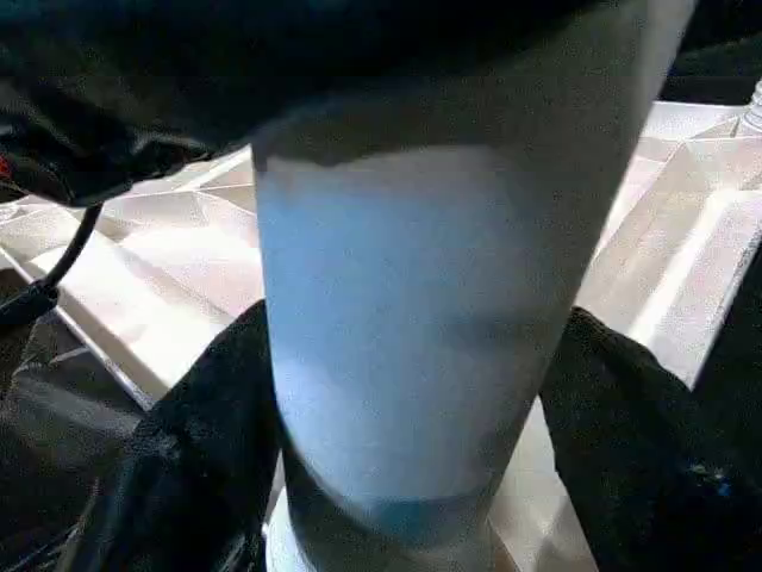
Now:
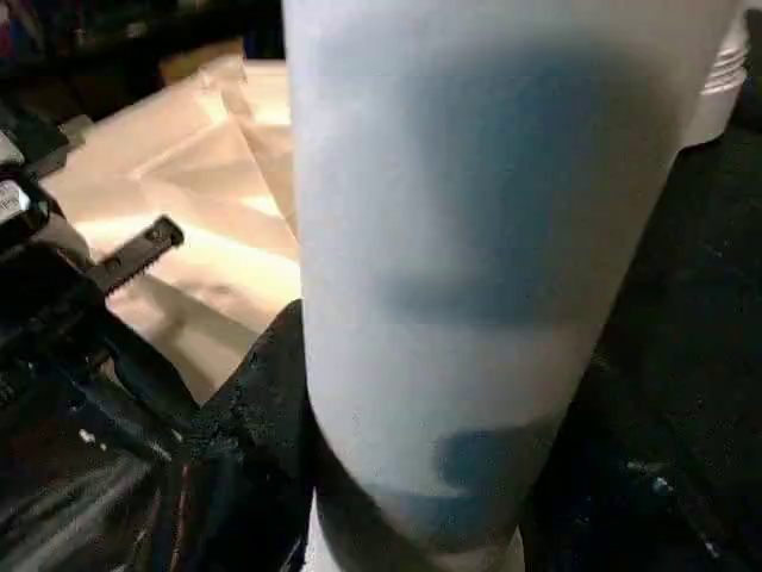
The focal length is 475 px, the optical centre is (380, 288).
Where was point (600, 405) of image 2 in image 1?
on the gripper
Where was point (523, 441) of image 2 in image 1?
on the gripper
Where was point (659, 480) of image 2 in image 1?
on the gripper
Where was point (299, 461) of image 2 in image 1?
on the gripper
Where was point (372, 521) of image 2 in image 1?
on the gripper
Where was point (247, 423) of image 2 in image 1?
on the gripper
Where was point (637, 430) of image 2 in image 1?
on the gripper
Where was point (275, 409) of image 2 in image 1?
on the gripper
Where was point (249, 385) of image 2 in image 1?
on the gripper
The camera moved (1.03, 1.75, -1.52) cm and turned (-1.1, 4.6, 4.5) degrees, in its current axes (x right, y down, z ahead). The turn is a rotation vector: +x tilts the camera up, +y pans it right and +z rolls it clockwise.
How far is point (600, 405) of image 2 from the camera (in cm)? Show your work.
Match in image 1: it moves with the camera, so can't triangulate
Estimated depth ≈ 6.7 cm
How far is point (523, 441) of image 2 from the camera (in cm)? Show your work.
Match in image 1: it moves with the camera, so can't triangulate
Estimated depth ≈ 6.3 cm
